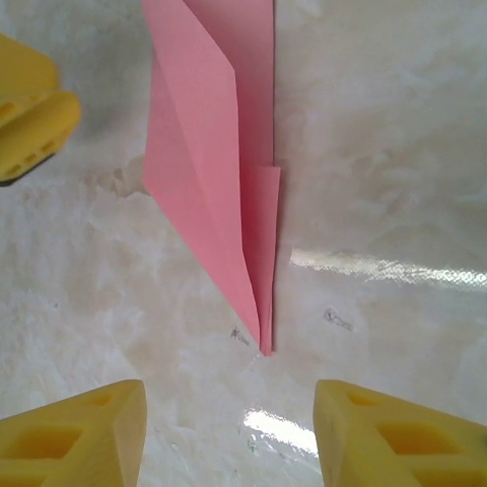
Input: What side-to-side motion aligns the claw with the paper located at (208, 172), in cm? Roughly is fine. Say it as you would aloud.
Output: One centimetre to the left
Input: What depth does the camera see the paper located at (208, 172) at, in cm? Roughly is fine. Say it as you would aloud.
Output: Twenty centimetres
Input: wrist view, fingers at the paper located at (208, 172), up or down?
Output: Up
